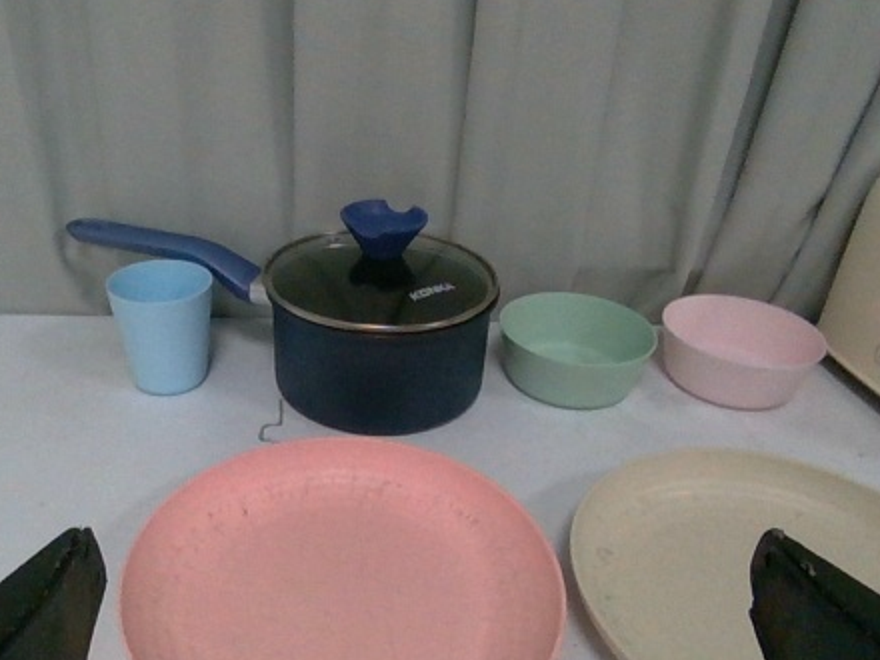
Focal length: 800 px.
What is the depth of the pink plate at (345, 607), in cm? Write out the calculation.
Physical size ≈ 22.2 cm
Edge pixels: (121, 610), (565, 610)
Apparent size = 565 − 121 = 444 px
Distance from the camera = focal length × physical size ÷ apparent size = 800 × 22.2 ÷ 444 = 40.0 cm
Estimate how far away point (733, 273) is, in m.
0.675
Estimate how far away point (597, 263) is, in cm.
67.6
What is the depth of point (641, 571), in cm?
43.8
